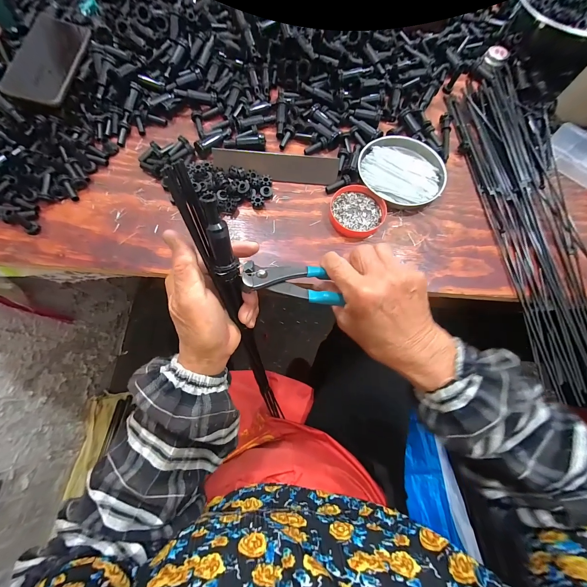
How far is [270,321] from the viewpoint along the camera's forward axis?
1.105m

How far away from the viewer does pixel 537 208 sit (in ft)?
1.327

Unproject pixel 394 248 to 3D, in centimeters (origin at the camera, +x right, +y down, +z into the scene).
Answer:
(14.6, -6.4, 38.1)

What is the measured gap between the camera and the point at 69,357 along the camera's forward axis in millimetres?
821

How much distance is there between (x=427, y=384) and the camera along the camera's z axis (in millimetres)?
227

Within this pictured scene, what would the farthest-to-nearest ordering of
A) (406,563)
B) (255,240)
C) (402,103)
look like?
(402,103), (255,240), (406,563)

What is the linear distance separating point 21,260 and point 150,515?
367mm

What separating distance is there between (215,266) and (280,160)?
30.0cm

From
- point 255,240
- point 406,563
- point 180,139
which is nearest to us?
point 406,563

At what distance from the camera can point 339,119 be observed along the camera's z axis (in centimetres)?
45.2

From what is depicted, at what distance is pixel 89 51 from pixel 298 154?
37.9 centimetres

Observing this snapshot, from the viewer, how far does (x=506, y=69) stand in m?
0.486

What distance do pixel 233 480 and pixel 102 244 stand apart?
35.6cm

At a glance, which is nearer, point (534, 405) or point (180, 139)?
point (534, 405)

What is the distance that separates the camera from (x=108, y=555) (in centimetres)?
20.0

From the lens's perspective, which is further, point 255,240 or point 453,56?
point 453,56

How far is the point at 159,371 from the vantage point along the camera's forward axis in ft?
0.769

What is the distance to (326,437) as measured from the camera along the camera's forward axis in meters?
0.413

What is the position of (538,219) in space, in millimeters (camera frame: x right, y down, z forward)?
(368, -111, 399)

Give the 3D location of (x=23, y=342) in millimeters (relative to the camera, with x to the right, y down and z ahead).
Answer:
(-688, 125, 665)

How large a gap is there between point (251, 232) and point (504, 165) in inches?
16.68

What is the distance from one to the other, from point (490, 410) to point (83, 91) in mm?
678

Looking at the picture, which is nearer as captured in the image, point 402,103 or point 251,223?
point 251,223
